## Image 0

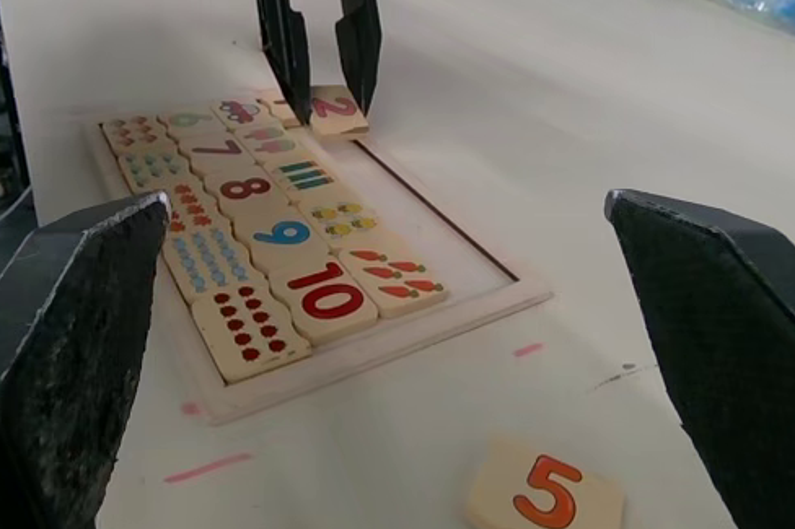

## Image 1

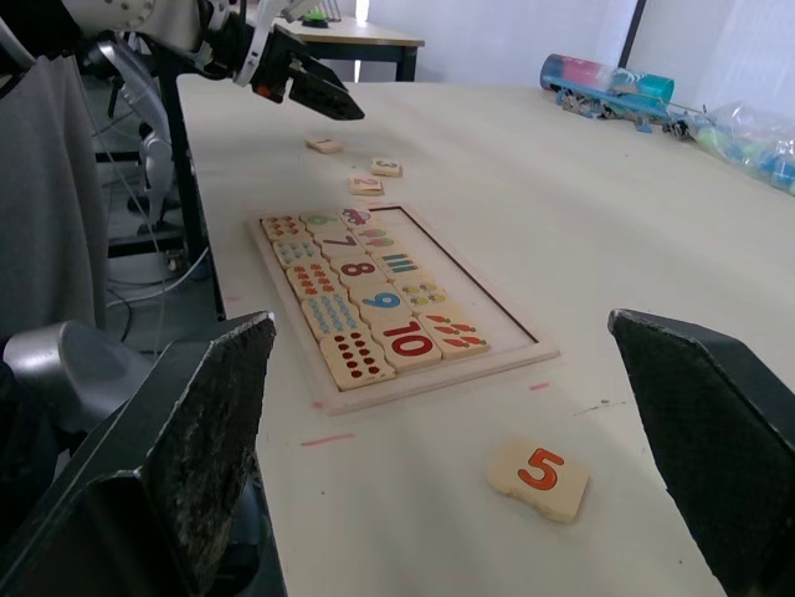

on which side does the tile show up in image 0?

Left

